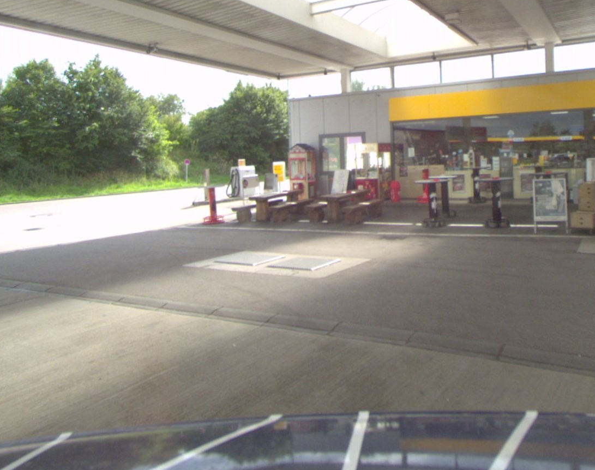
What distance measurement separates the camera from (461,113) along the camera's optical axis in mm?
15183

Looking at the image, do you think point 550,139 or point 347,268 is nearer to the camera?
point 347,268

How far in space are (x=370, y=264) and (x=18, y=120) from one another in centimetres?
2929

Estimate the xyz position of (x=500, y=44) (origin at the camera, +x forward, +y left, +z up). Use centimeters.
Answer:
(1368, -612, 567)

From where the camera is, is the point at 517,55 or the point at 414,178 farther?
the point at 414,178

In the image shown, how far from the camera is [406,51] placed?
1535 cm

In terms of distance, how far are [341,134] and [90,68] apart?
22.1 meters

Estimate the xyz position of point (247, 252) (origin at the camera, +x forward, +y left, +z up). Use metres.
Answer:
(10.36, 0.95, -0.32)

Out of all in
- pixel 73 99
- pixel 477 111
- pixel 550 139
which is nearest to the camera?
pixel 477 111

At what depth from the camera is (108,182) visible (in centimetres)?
3326

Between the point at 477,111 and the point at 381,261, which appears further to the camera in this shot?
the point at 477,111

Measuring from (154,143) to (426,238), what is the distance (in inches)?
1158

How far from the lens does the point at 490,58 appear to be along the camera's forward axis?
14739mm

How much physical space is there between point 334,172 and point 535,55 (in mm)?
8070

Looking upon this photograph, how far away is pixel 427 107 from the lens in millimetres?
15792

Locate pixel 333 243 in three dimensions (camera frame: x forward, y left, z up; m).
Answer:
(11.13, -0.84, -0.16)

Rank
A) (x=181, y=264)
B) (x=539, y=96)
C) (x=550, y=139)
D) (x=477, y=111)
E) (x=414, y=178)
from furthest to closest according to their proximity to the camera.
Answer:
(x=550, y=139) > (x=414, y=178) > (x=477, y=111) > (x=539, y=96) > (x=181, y=264)

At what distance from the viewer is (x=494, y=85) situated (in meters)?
14.4

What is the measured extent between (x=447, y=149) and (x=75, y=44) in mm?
15087

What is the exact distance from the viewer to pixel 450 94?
50.4 ft

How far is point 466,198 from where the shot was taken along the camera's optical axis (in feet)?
51.7

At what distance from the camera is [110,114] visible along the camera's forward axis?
31759 millimetres

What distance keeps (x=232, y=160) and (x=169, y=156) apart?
17.5 feet
